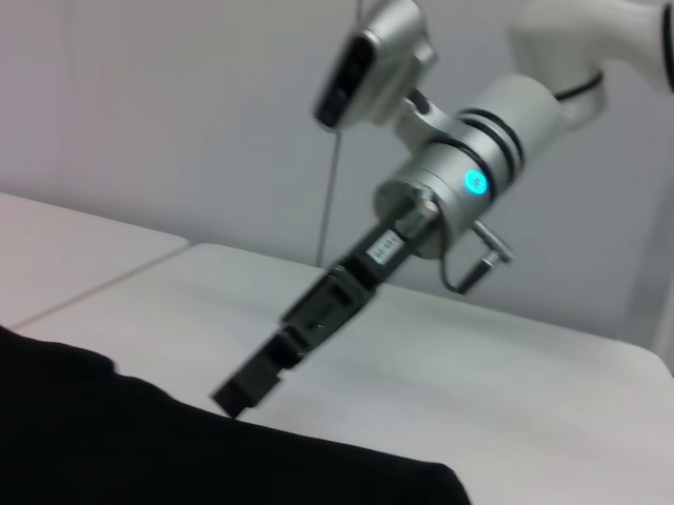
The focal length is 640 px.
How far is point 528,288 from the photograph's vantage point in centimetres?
78.7

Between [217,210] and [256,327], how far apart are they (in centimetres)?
28.6

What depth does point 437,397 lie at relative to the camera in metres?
0.53

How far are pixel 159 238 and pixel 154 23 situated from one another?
0.26 meters

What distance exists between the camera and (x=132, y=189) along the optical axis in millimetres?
862

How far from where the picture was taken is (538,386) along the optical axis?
0.58 m

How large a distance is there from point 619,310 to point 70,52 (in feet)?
2.46

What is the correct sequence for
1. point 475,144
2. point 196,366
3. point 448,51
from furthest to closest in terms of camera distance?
point 448,51, point 196,366, point 475,144

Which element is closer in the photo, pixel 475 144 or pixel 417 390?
pixel 475 144

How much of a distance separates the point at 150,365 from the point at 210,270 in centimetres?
24.7

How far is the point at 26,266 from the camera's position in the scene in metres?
0.65

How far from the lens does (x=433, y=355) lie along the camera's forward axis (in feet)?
2.01

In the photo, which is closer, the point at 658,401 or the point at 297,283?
the point at 658,401

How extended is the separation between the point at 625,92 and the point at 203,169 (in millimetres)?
507

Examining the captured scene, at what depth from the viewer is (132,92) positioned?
0.82 m

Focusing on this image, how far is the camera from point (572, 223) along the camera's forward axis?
0.76 metres

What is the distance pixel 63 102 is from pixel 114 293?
13.72 inches

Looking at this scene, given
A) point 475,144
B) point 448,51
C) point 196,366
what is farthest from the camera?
point 448,51

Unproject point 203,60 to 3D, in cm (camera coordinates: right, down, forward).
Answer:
(-15.5, -24.0, 79.2)

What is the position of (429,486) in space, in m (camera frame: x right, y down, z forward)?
(0.059, 0.139, 0.387)

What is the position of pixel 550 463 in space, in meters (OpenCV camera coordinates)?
(0.156, 0.148, 0.460)

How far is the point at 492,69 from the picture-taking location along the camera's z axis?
72.9cm

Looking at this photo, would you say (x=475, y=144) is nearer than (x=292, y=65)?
Yes
